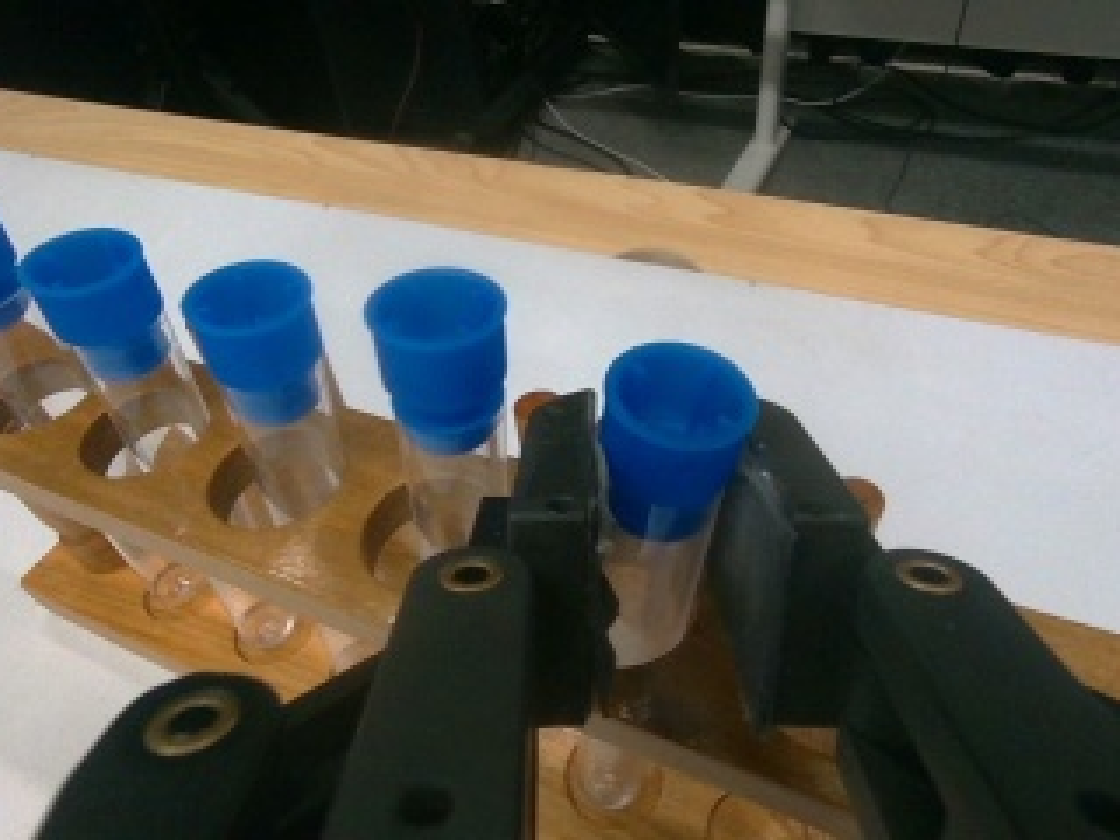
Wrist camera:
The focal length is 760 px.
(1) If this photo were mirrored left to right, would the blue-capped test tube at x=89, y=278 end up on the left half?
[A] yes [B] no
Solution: [B]
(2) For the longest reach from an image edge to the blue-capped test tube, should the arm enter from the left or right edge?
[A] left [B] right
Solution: [B]
